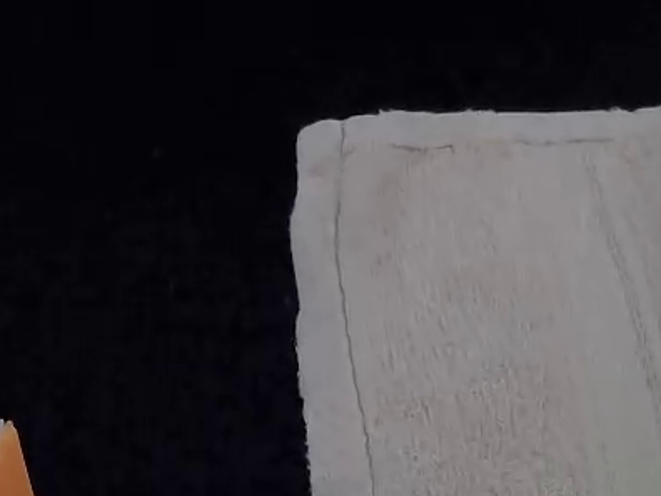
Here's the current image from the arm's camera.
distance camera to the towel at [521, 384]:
8.1 inches
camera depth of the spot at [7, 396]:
8.3 inches
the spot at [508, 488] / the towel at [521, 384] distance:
1.0 inches
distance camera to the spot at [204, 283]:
8.9 inches
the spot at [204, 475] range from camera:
7.9 inches
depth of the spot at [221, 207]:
9.3 inches
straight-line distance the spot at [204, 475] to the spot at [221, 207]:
2.8 inches
